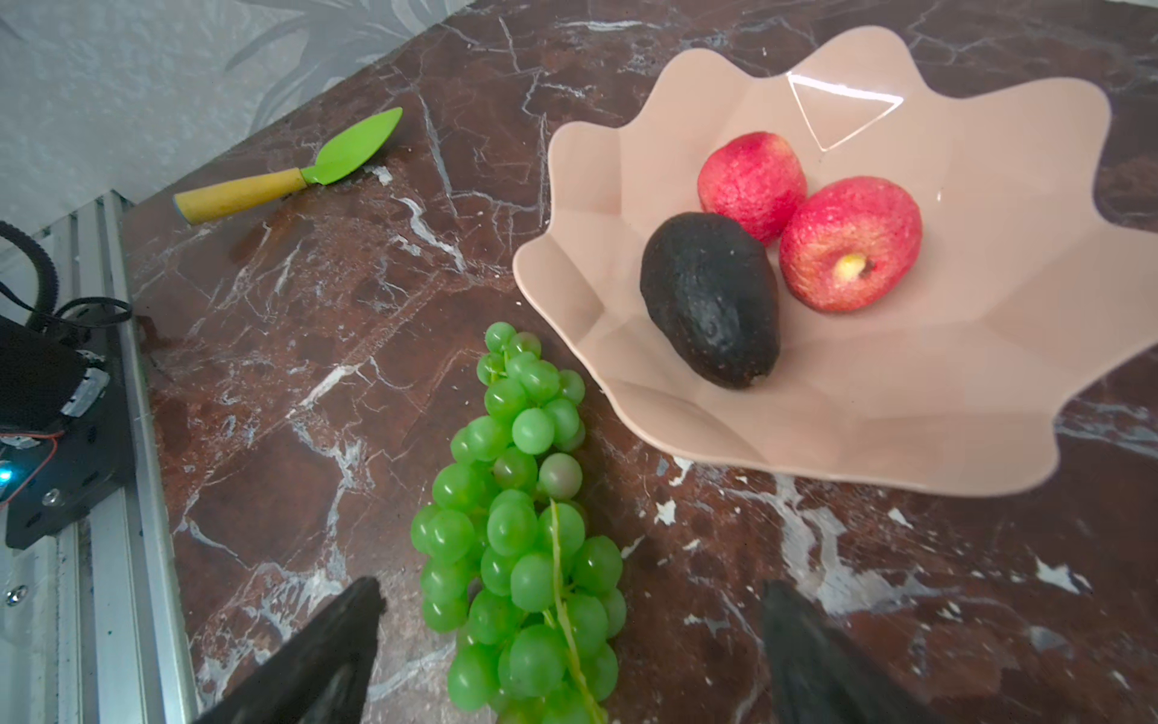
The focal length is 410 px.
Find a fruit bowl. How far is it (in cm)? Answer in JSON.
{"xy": [914, 393], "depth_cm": 16.7}
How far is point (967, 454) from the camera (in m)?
0.126
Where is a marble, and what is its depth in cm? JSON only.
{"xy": [319, 308], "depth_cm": 30.7}
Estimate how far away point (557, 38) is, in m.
0.442
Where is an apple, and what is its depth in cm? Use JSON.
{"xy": [850, 245], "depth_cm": 18.3}
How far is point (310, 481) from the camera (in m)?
0.237
